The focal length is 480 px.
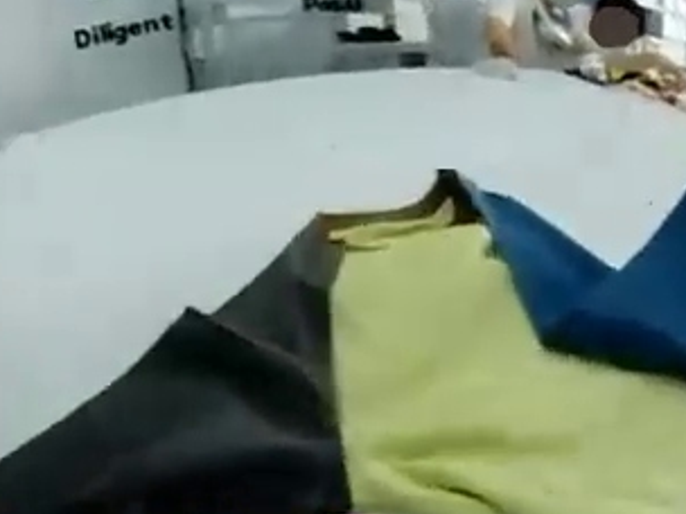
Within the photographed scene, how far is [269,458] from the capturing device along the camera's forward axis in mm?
177

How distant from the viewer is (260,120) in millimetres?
688

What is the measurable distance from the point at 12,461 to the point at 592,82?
1545mm

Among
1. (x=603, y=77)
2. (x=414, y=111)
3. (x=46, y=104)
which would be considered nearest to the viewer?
(x=414, y=111)

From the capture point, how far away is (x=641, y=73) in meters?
1.238

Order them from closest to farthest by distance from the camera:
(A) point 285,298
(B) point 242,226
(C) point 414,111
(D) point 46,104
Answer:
1. (A) point 285,298
2. (B) point 242,226
3. (C) point 414,111
4. (D) point 46,104

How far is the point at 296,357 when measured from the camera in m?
0.235

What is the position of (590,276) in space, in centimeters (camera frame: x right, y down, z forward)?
(15.1, 0.7, 26.4)

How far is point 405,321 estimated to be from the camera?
0.866ft

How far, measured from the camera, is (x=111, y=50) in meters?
2.167

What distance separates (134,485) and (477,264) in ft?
0.734

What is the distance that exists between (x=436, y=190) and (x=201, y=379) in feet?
0.782

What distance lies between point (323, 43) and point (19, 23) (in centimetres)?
156.0

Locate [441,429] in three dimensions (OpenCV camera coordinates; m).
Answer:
(0.045, 0.073, 0.197)

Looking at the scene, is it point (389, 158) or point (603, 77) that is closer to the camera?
point (389, 158)

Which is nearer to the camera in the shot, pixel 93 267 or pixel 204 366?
pixel 204 366

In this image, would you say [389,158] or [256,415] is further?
[389,158]

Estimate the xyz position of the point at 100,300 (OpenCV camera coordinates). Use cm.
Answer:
(-16.3, 2.7, 29.4)

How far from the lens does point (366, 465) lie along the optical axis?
17.7 centimetres

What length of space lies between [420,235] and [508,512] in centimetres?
20.4

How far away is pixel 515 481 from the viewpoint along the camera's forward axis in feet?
0.557

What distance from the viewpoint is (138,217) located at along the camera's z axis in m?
0.406

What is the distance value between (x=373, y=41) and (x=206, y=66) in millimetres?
918
